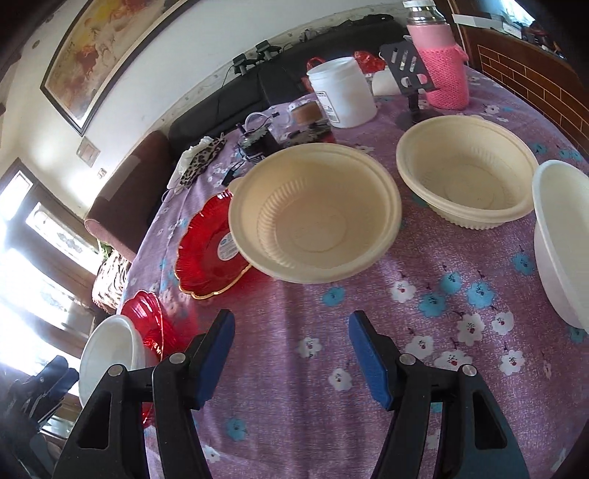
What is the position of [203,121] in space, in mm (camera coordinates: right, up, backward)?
(-585, 899, -1252)

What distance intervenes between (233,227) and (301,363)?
0.415 feet

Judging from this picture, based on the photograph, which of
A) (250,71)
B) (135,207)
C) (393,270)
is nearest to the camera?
(393,270)

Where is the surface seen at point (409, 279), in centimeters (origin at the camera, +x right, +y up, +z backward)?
(9.4, -1.9, -16.1)

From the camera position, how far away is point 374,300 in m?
0.169

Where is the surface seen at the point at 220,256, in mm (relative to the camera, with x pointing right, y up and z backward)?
(-93, -2, -291)

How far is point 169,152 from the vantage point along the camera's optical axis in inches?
58.57

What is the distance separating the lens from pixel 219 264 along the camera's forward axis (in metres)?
0.285

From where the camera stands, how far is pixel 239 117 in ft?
4.009

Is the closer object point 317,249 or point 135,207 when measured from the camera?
point 317,249

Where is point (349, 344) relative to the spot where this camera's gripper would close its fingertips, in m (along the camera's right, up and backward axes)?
(0.044, -0.032, -0.030)

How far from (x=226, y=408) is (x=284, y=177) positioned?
0.240 m

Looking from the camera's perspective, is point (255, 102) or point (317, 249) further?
point (255, 102)

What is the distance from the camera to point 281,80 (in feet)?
3.364

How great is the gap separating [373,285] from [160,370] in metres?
0.162

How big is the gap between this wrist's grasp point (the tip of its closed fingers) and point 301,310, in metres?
0.070

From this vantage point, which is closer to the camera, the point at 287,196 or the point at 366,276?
the point at 366,276

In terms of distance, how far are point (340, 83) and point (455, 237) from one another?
25.9 cm

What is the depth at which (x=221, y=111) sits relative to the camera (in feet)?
3.941

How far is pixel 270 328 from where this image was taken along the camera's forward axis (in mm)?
201

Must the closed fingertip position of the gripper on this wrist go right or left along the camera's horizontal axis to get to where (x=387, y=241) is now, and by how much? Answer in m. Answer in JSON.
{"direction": "right", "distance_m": 0.066}

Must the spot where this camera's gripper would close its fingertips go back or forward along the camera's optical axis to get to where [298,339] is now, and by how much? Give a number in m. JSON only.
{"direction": "forward", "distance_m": 0.054}

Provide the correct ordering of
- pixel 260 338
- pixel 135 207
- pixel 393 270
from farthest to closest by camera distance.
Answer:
1. pixel 135 207
2. pixel 260 338
3. pixel 393 270

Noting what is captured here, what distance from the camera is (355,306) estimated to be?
6.89 inches

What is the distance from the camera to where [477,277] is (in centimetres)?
13.1

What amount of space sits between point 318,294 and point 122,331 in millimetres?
279

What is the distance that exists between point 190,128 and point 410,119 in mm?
1521
